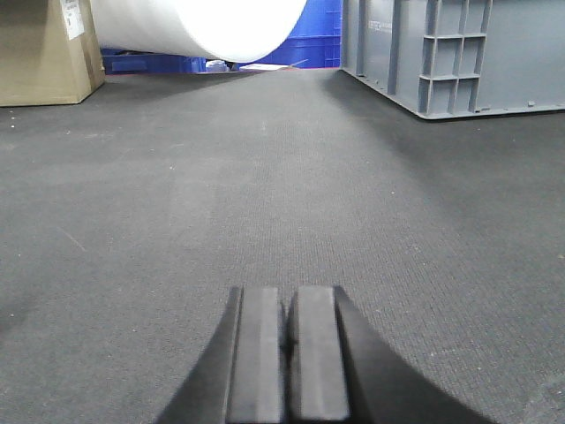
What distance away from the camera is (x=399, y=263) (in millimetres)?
368

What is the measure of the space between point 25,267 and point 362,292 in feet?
0.96

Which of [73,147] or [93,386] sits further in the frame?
[73,147]

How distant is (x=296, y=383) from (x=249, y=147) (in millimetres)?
588

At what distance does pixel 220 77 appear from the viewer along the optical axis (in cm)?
116.2

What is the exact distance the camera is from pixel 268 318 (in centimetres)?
9.1

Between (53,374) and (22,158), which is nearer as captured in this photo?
(53,374)

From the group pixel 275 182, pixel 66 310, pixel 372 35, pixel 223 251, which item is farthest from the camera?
pixel 372 35

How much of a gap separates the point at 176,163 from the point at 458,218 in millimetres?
369

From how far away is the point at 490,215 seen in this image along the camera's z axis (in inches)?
17.15

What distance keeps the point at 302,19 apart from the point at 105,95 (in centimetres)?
69.9

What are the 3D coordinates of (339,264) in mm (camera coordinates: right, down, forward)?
(48, 57, 371)

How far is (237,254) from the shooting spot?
1.282ft

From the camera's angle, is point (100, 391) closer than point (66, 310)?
Yes

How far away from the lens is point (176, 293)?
34.3 centimetres

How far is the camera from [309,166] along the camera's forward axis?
1.885ft

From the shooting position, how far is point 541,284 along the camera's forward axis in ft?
1.10

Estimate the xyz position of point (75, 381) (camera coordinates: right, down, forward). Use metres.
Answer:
(-0.127, 0.112, 0.270)

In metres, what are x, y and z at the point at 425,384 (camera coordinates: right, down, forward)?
(0.023, 0.030, 0.071)

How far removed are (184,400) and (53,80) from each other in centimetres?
100.9

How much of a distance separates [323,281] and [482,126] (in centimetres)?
47.2

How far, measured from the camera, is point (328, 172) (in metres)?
0.55

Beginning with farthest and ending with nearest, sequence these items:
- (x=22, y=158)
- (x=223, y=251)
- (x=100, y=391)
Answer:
(x=22, y=158) > (x=223, y=251) > (x=100, y=391)
